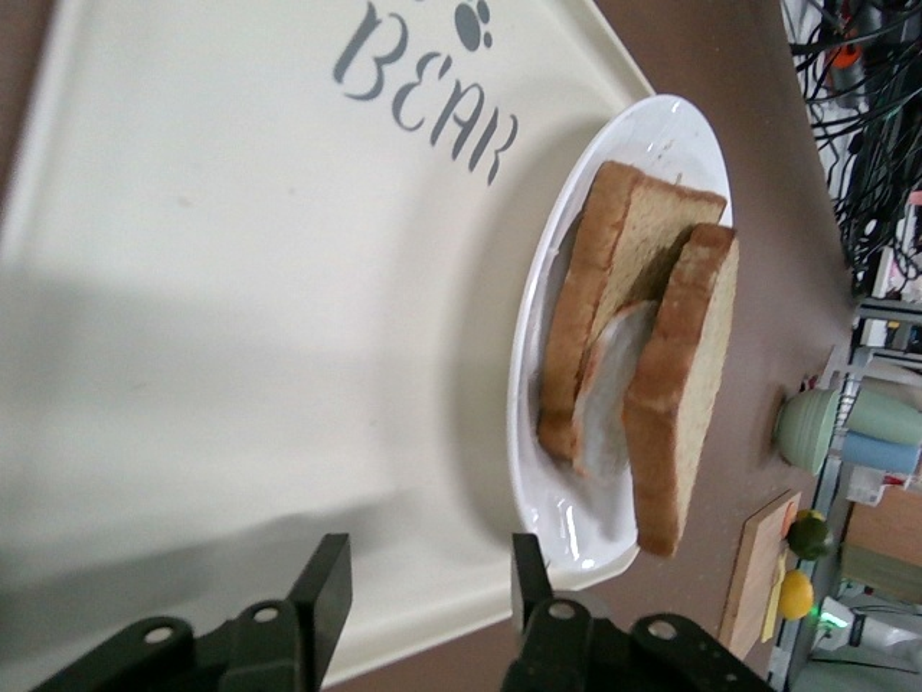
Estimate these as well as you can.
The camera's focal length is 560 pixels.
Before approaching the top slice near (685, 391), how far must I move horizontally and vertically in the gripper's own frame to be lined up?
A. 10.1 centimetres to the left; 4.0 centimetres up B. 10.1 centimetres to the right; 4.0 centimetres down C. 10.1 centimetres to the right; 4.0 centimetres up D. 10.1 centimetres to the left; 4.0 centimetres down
C
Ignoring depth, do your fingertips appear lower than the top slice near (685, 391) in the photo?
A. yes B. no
A
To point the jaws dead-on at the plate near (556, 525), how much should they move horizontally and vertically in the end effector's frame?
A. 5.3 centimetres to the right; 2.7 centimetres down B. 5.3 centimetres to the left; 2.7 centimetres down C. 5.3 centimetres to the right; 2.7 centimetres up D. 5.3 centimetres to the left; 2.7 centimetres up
A
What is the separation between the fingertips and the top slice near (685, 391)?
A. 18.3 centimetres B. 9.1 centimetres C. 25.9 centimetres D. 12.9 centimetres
D
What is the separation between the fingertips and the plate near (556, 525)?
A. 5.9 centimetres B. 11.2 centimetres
B
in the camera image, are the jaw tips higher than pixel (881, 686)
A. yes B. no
A
